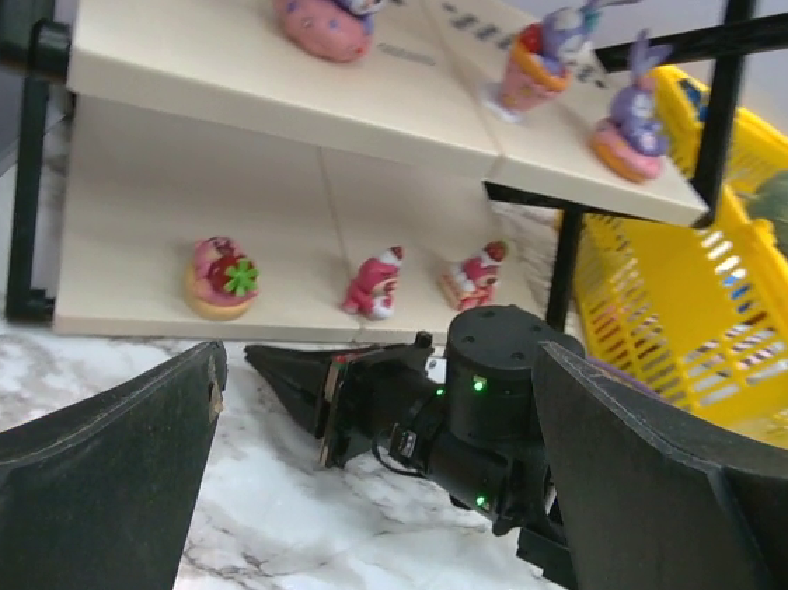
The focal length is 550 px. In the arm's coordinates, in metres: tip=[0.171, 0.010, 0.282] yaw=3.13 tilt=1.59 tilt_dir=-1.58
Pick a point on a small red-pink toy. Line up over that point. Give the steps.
Small red-pink toy: pixel (373, 286)
Going straight down, the gripper lands at: (184, 578)
Gap right in the image ≈ 0.088 m
Gap up in the image ≈ 0.215 m
Image right, in the arm's axes = (cos(yaw), sin(yaw)) = (cos(3.13), sin(3.13)) = (-1.000, 0.012)
Image up, in the arm's axes = (-sin(yaw), cos(yaw)) = (-0.012, -1.000)
Move = gap right × image right + gap up × image up = 0.088 × (-1.000, 0.012) + 0.215 × (-0.012, -1.000) = (-0.091, -0.214) m
Goal = tip + move = (0.171, 0.010) + (-0.091, -0.214) = (0.080, -0.204) m
Distance to move = √((-0.091)² + (-0.214)²) = 0.233 m
Lined up already (within 0.02 m)? 0.233 ≥ 0.02, so no
